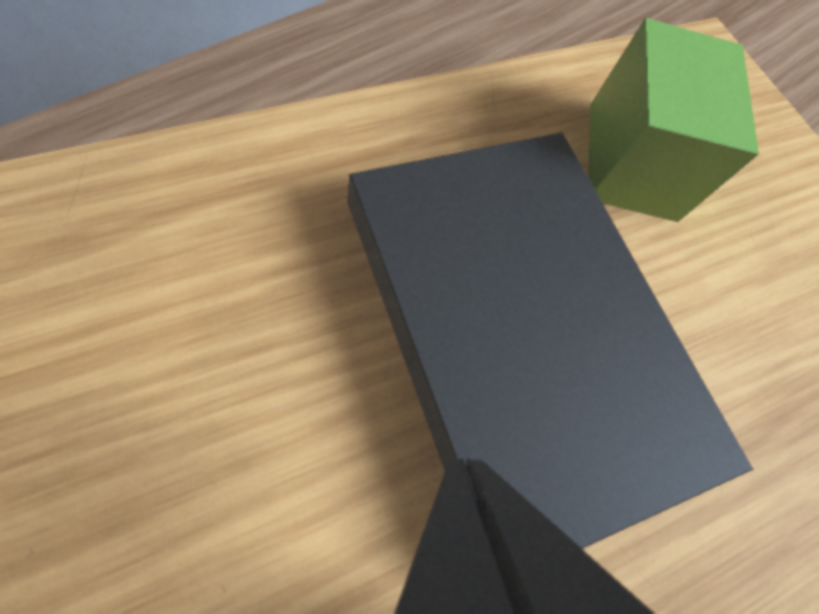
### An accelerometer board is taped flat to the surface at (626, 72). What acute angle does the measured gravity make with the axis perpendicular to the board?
90°

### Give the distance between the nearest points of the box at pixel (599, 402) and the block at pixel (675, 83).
0.5 inches

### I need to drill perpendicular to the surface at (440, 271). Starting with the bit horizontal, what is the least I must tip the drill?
90°

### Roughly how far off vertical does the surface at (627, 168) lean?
0°

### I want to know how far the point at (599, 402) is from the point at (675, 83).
6.2 inches

